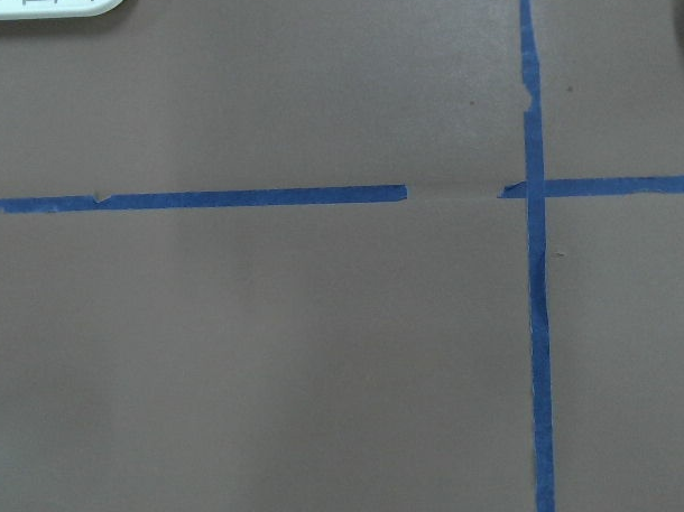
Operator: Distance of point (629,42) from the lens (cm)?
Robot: Approximately 29.2 cm.
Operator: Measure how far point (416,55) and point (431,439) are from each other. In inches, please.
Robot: They're about 8.8 in apart.
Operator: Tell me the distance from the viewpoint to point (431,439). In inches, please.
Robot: Roughly 11.4 in.
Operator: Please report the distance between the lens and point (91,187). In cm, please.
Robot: Point (91,187) sits about 32.9 cm away.
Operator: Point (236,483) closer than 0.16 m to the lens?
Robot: No
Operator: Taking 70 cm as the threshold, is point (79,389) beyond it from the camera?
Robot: No
